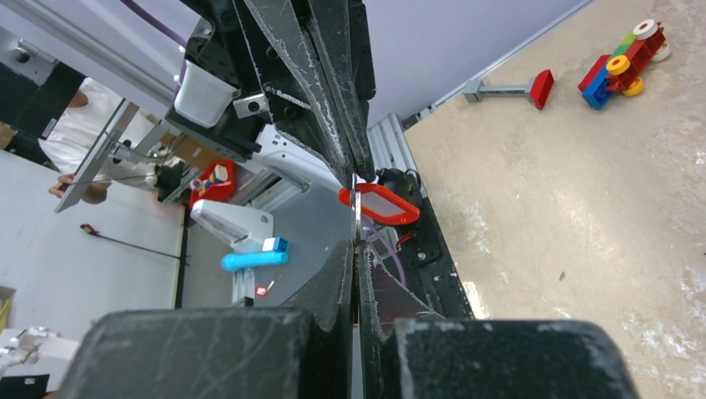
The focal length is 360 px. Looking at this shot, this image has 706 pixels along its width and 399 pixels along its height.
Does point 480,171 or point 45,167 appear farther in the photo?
point 45,167

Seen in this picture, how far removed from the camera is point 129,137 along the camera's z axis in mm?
1108

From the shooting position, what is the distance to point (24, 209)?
7.055 ft

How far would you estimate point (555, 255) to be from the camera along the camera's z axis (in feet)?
1.727

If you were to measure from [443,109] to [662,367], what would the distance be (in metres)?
0.568

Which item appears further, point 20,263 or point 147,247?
point 147,247

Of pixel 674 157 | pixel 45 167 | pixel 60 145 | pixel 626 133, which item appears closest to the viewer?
pixel 674 157

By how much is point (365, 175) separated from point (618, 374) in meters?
0.112

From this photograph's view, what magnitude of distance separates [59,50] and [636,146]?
0.958 meters

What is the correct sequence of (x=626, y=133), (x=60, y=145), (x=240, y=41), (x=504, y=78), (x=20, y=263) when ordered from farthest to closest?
(x=20, y=263) > (x=60, y=145) > (x=504, y=78) > (x=626, y=133) > (x=240, y=41)

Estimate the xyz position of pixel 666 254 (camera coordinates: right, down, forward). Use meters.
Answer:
(0.384, 0.063, 0.447)

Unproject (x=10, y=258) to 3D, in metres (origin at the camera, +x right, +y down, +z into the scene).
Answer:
(-1.930, 0.302, 1.975)

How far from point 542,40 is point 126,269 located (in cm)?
274.5

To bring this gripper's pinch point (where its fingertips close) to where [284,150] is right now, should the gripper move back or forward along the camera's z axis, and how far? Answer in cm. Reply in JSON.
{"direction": "forward", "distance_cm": 40.2}

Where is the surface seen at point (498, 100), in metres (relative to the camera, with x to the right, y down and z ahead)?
(0.271, -0.204, 0.703)

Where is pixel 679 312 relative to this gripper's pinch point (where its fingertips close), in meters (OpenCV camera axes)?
(0.376, 0.101, 0.270)

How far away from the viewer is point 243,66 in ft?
0.615

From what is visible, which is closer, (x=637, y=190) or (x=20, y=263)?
(x=637, y=190)

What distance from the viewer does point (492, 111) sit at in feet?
2.302

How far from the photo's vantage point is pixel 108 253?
2.415 metres

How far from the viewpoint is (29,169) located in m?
2.279

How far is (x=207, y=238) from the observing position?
283.3 cm

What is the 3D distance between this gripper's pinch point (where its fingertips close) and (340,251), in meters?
0.026

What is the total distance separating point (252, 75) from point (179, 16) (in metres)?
0.553

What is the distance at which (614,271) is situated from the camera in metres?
0.473

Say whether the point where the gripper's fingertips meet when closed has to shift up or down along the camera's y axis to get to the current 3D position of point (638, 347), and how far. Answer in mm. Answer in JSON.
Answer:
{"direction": "down", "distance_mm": 146}

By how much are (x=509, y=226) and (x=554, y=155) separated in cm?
13.8
